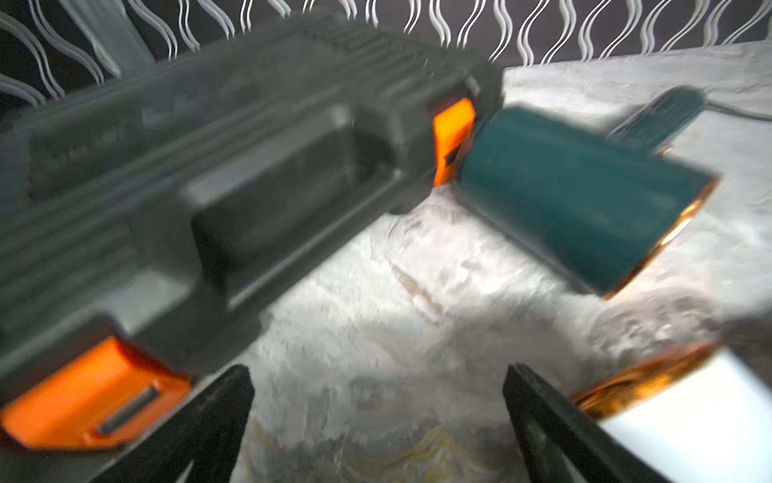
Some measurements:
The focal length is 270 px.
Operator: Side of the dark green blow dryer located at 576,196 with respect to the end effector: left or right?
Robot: right
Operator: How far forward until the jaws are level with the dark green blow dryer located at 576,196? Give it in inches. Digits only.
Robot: 2.5
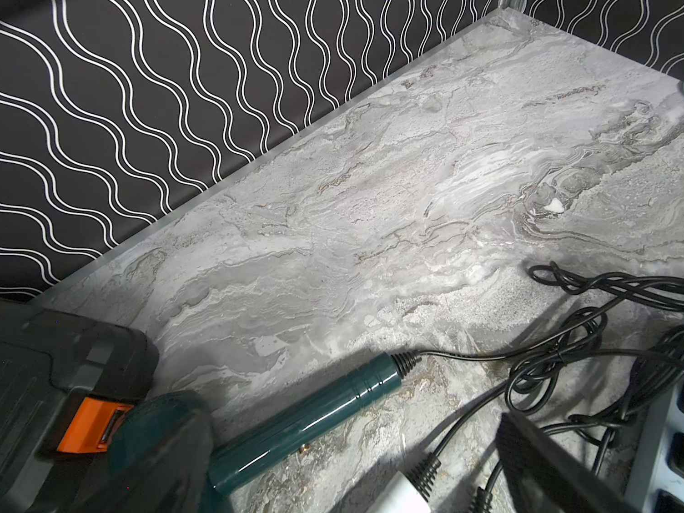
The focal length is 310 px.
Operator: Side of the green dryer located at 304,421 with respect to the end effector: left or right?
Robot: left
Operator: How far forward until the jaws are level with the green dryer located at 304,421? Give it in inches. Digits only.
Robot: 4.1
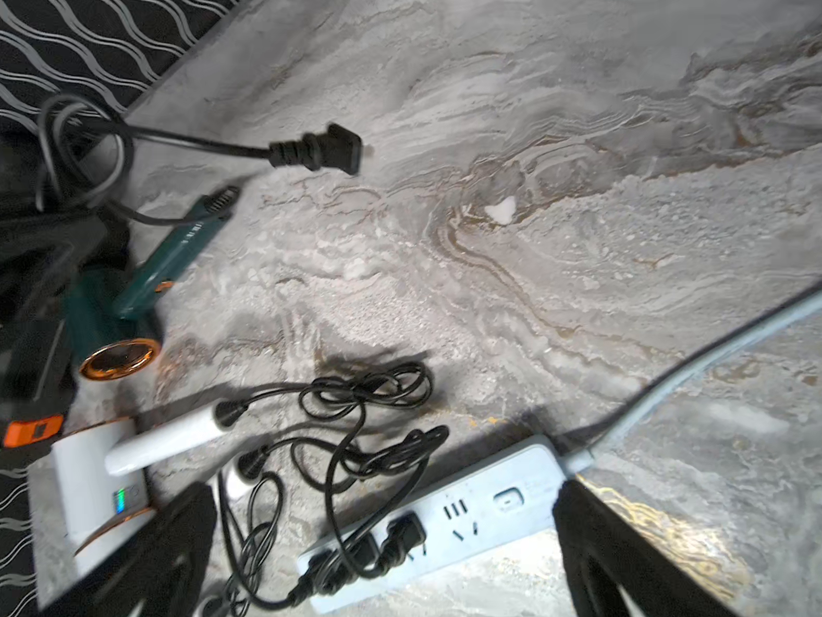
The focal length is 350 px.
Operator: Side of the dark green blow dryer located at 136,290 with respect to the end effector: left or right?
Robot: left
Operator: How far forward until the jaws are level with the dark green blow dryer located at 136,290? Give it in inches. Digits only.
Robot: 11.3
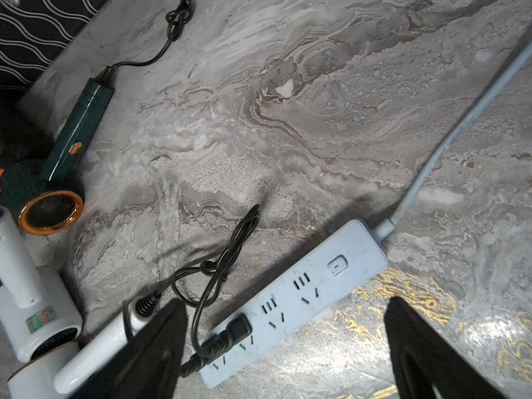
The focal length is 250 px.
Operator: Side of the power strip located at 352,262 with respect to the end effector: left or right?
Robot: right
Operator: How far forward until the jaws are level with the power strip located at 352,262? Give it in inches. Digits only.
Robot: 3.8
